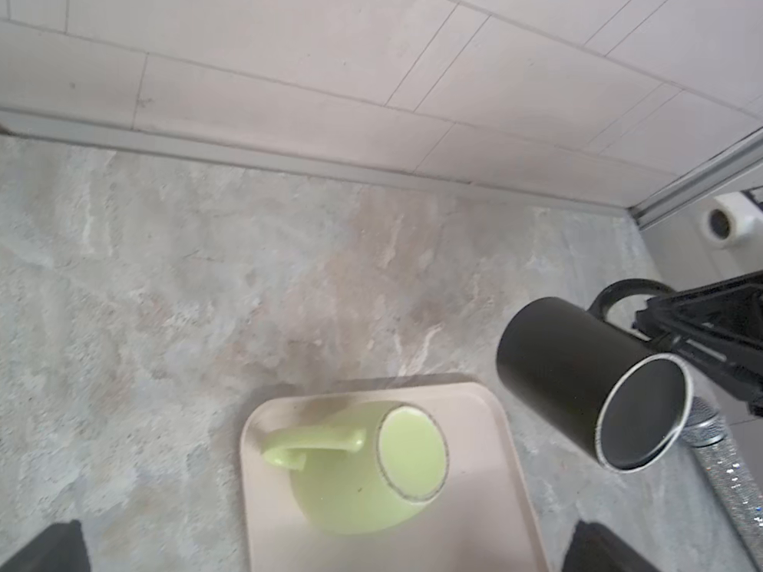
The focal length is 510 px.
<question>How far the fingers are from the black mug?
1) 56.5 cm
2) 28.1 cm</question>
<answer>2</answer>
